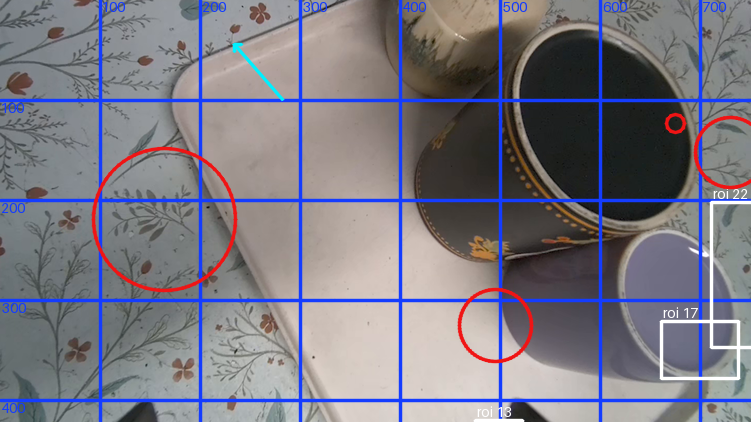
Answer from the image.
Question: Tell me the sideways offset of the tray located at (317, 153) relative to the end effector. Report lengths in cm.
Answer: For the fingers to line up with the tray located at (317, 153), the hand should shift 0.9 cm left.

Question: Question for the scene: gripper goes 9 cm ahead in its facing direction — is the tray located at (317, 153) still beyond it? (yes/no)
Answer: Yes.

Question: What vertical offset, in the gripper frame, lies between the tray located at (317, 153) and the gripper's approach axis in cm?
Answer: Relative to where the jaws point in the wrist view, the tray located at (317, 153) is 1.3 cm up.

